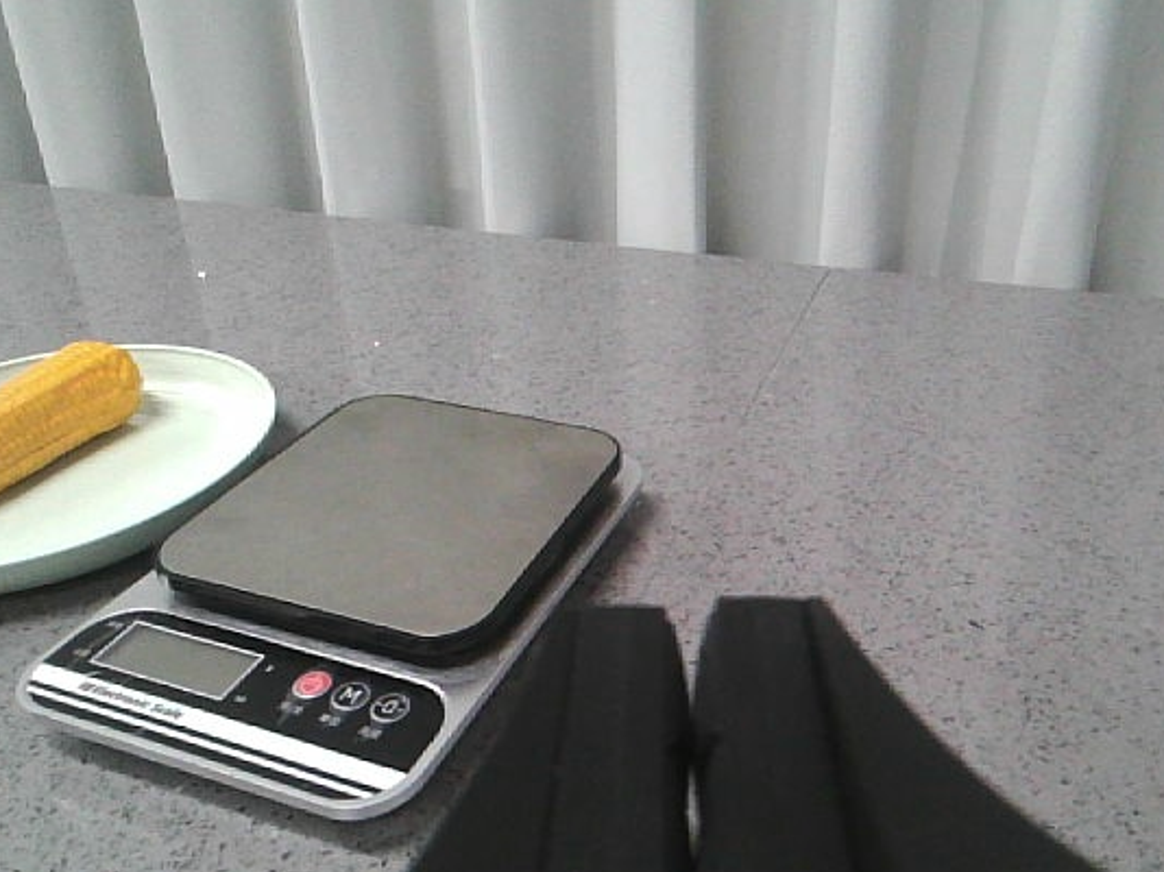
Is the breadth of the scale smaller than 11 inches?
Yep

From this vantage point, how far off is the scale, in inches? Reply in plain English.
14.3 inches.

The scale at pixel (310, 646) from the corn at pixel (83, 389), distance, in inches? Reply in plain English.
approx 8.8 inches

